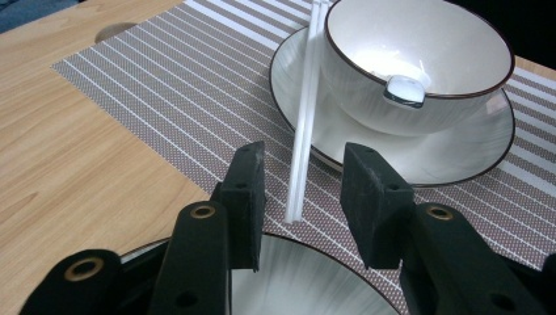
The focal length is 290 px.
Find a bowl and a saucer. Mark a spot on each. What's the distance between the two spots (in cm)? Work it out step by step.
Bowl: pixel (417, 59), depth ≈ 21.5 cm
Saucer: pixel (442, 158), depth ≈ 20.1 cm
Difference across the image ≈ 7.6 cm
Depth difference = 21.5 − 20.1 = 1.4 cm
Straight-line distance = √(difference across the image² + depth difference²) = √(7.6² + 1.4²) = 7.7 cm
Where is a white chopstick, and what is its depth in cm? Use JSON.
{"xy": [314, 49], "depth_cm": 21.1}
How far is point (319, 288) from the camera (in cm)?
13.2
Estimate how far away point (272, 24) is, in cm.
30.5
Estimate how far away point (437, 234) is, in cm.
6.3
